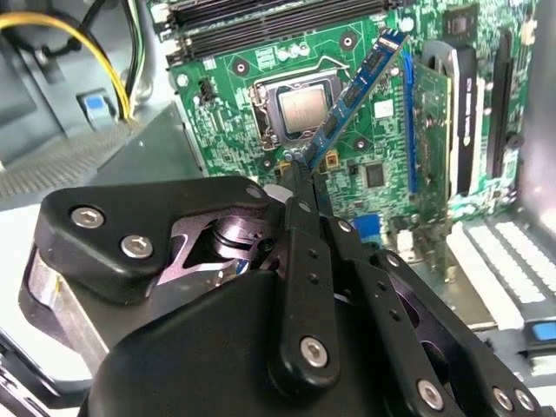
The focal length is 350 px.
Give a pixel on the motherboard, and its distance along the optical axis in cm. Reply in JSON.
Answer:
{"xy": [235, 78], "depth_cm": 24.5}

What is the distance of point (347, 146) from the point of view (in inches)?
10.61

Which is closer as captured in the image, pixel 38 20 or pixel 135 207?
pixel 135 207

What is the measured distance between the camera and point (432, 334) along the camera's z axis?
102 millimetres

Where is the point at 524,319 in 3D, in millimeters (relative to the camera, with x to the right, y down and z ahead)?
(149, 69, 205)

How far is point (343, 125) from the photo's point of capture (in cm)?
17.3

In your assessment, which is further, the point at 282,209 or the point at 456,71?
the point at 456,71

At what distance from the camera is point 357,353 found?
0.08 metres

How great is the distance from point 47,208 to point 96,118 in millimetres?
235

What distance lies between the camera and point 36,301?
8.1 cm

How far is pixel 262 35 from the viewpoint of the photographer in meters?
0.23

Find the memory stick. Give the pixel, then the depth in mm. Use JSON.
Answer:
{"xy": [352, 96], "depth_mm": 175}

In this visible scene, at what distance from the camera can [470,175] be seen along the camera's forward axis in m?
0.20

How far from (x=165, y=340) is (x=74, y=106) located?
0.27 meters

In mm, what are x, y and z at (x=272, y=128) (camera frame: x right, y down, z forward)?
(-3, -58, 259)

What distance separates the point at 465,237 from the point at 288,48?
0.21 metres

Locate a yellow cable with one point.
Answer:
[87, 39]

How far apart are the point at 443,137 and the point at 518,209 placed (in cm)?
15.0

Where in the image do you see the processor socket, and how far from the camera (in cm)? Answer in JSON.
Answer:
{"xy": [300, 109], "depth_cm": 25.0}

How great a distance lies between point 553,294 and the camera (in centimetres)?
21.8

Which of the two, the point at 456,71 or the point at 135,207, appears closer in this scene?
the point at 135,207
